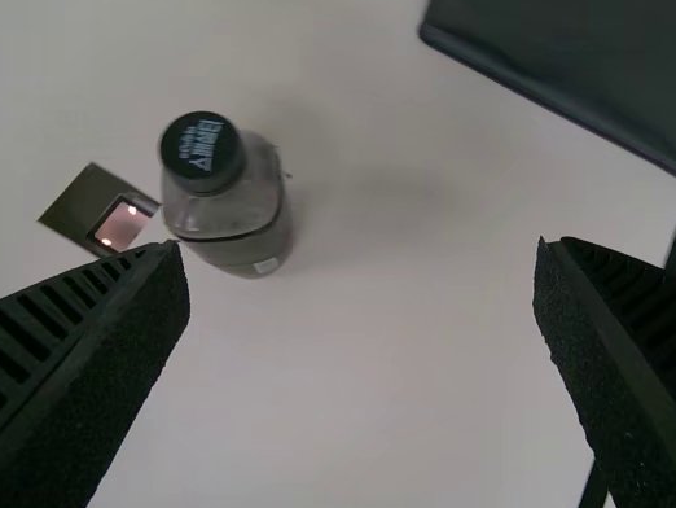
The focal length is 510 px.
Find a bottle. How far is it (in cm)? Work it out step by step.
Pixel: (224, 195)
Endpoints: (163, 197), (286, 191)
Span in pixels = sqrt((286 - 163)^2 + (197 - 191)^2) = 123 px
True span ≈ 6.6 cm
Depth = focal length * true span / span in pixels = 510 * 6.6 / 123 = 27.4 cm
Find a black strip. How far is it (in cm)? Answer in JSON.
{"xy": [591, 507], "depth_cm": 36.2}
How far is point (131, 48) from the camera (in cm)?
43.9
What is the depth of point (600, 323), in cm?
8.4
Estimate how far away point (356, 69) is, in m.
0.458
